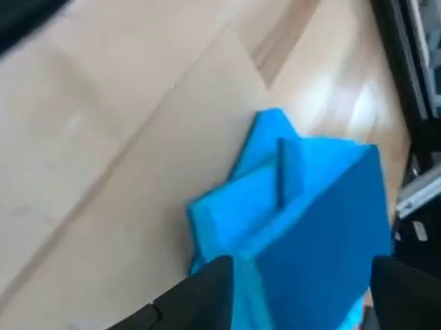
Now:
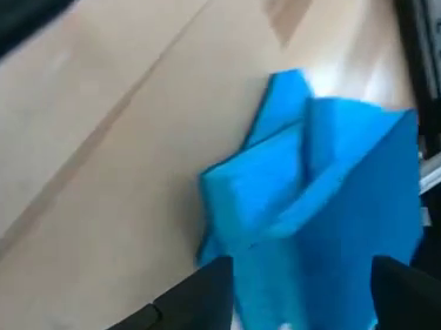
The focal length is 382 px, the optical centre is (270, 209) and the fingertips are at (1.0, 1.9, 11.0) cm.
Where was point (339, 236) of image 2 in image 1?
[305, 255]
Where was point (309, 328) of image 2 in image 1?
out of view
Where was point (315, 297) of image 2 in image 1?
[283, 306]
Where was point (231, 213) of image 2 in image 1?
[213, 237]
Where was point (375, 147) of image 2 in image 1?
[339, 178]
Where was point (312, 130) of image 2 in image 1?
[284, 166]
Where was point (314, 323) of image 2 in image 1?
[283, 329]
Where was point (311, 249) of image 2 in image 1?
[279, 266]
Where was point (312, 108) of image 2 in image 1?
[284, 147]
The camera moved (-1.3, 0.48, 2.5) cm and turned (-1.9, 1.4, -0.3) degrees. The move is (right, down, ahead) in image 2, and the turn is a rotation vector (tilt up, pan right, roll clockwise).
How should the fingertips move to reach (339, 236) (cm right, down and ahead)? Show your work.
Same point in image 1: (305, 255)
Lens distortion: small
Without the rotation = (305, 255) rotated by (1.9, -1.4, 0.3) degrees = (295, 242)
Disparity in x = 295 - 339 = -44 px
Pixels from centre = 295 - 270 = 25 px
Depth = (focal length * move right - pixels from centre * move ahead) / disparity = (382 * (-1.3) - 25 * 2.5) / (-44) = (-496.6 - 62.5) / (-44) = -559.1 / (-44) = 12.7 cm
Right of the camera = (x - centre x) * depth / focal length = (339 - 270) * 12.7 / 382 = 2.3 cm
Down from the camera = (y - centre y) * depth / focal length = (236 - 209) * 12.7 / 382 = 0.9 cm
From the fingertips = (right, down, depth) - fingertips = (2.3, 0.9, 12.7) - (1.0, 1.9, 11.0) = (1.3, -1.0, 1.7) cm
Would the fingertips close on that exact spot? no
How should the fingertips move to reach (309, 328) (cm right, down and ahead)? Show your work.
Same point in image 1: out of view, so can't triangulate
Depth by eye ≈ 11.2 cm
Right of the camera = (x - centre x) * depth / focal length = (309 - 270) * 11.2 / 382 = 1.1 cm
Down from the camera = (y - centre y) * depth / focal length = (328 - 209) * 11.2 / 382 = 3.5 cm
From the fingertips = (right, down, depth) - fingertips = (1.1, 3.5, 11.2) - (1.0, 1.9, 11.0) = (0.1, 1.6, 0.2) cm
Would the fingertips close on that exact spot? maybe
